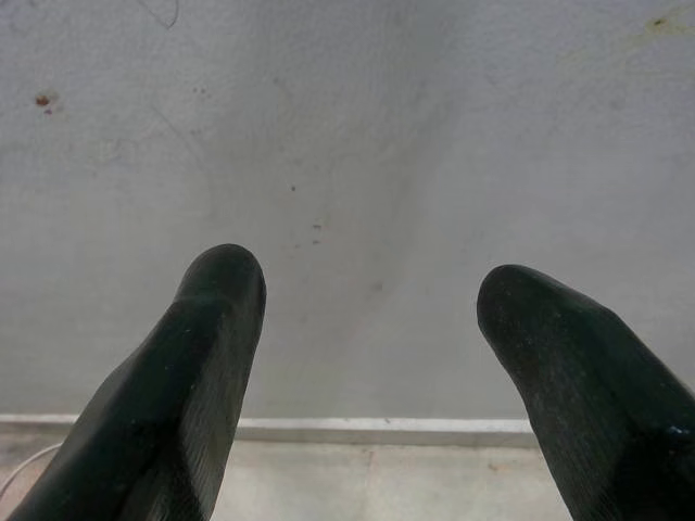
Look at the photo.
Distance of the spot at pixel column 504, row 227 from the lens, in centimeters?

33.9 cm

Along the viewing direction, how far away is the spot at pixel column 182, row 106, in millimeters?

276 mm

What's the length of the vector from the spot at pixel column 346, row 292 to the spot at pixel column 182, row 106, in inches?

8.5 in

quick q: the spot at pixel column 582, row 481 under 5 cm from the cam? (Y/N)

N

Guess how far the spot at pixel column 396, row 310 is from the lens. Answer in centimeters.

43.6 cm

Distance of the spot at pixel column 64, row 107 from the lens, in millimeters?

283 mm

